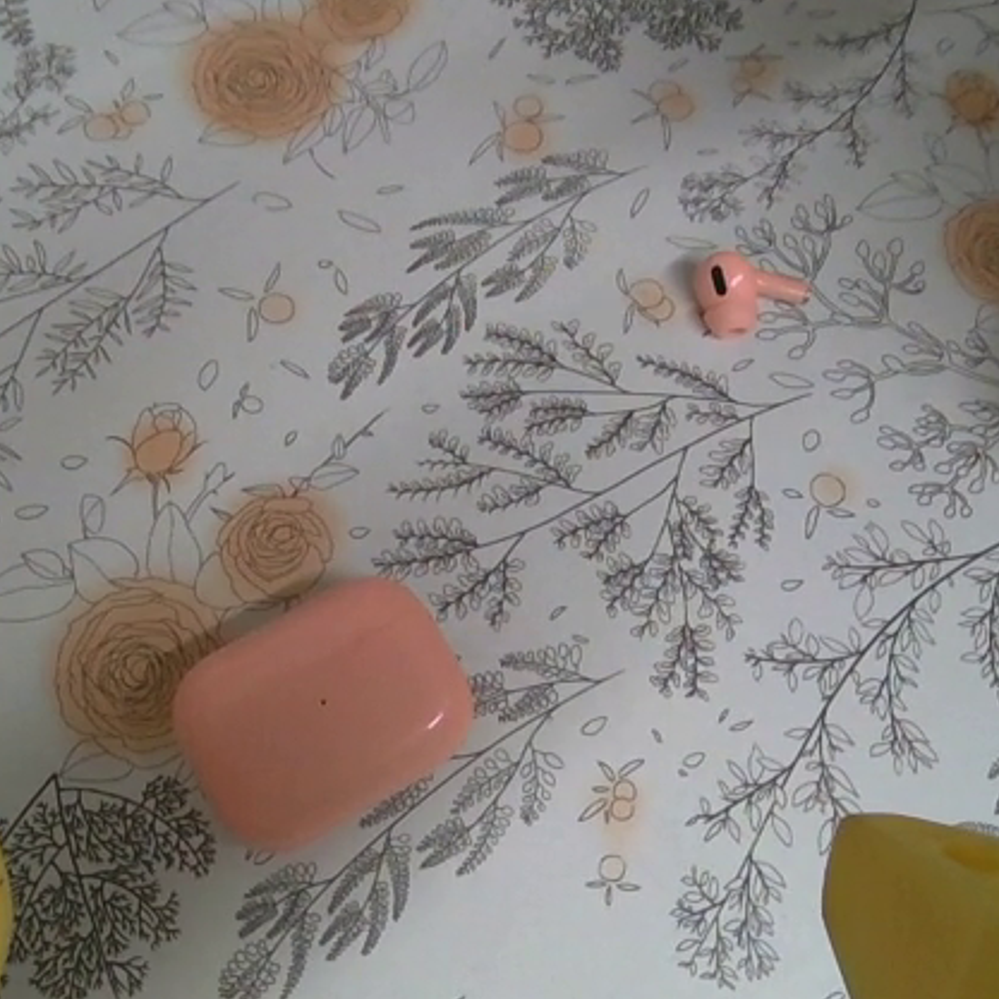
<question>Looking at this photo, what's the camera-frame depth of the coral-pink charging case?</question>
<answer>Approx. 19.1 centimeters.</answer>
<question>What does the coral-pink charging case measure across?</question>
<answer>Approx. 5.9 centimeters.</answer>
